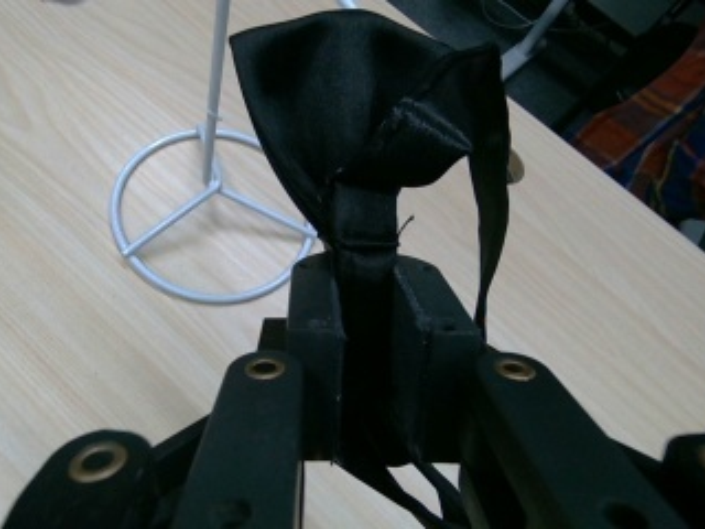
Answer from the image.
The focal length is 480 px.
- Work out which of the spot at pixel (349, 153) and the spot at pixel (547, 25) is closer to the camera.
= spot at pixel (349, 153)
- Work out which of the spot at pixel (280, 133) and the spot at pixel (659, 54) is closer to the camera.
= spot at pixel (280, 133)
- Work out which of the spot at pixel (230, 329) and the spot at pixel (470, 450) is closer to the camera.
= spot at pixel (470, 450)
